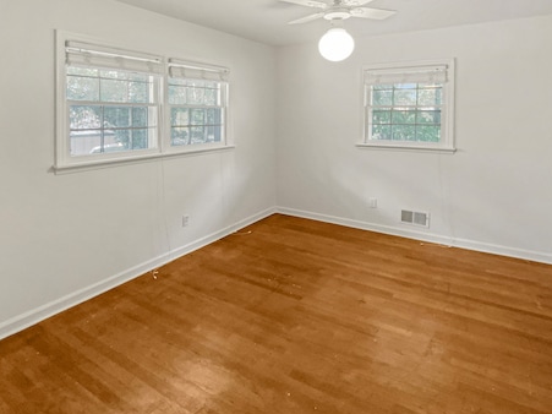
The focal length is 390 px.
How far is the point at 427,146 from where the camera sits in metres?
4.55

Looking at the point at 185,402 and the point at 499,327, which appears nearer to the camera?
the point at 185,402

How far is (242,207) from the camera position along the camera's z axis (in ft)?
17.0

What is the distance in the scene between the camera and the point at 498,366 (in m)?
2.34

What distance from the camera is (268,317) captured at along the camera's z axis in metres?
2.89

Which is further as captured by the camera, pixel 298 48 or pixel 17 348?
pixel 298 48

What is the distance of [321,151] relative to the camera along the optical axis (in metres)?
5.36

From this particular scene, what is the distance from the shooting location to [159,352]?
2425 millimetres

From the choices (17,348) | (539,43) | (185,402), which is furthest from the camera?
(539,43)

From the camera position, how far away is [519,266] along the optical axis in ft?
12.9

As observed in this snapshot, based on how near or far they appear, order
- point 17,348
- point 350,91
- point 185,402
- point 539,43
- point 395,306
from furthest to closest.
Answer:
point 350,91 > point 539,43 > point 395,306 > point 17,348 > point 185,402

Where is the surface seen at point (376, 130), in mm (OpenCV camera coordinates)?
(1243, -944, 4955)

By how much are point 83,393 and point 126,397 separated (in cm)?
24

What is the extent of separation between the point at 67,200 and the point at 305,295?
203 centimetres

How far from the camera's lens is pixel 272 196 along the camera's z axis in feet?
19.1

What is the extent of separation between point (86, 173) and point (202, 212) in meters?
1.51

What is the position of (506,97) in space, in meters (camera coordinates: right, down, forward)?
(2.30, -1.09, 4.05)

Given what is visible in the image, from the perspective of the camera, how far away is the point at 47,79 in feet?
9.07

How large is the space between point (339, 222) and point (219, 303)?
2.66 metres

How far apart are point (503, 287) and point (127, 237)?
11.0 ft

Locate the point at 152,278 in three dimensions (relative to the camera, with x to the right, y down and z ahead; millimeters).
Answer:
(-1144, 664, 3544)

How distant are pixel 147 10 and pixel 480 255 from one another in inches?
160
